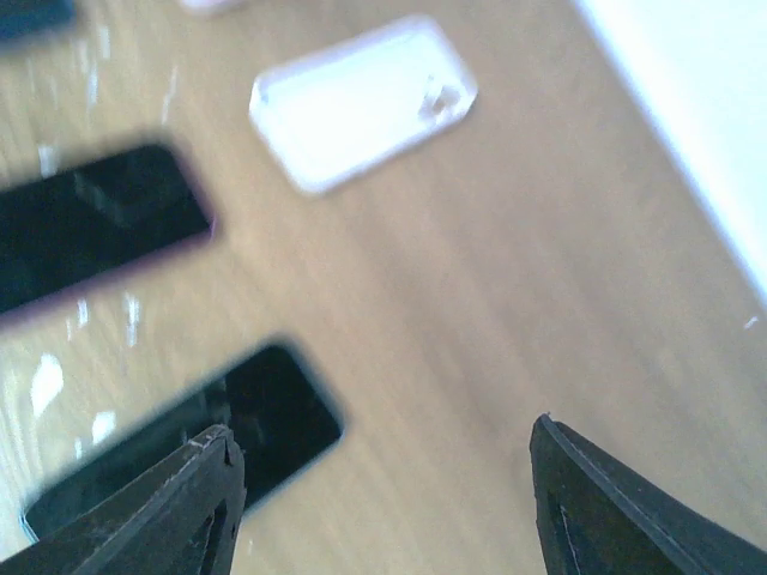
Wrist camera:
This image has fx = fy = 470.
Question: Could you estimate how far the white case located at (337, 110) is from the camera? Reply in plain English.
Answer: In camera coordinates, the white case located at (337, 110) has a depth of 32.9 cm.

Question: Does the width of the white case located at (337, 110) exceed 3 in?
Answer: yes

